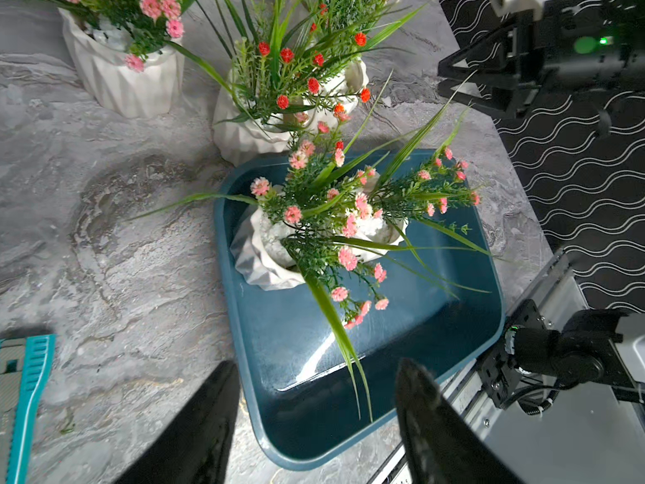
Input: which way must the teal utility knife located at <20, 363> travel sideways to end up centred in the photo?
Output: right
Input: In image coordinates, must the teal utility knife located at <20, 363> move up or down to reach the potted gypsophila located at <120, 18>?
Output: up
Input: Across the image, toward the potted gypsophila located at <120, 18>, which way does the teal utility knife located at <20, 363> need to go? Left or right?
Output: right
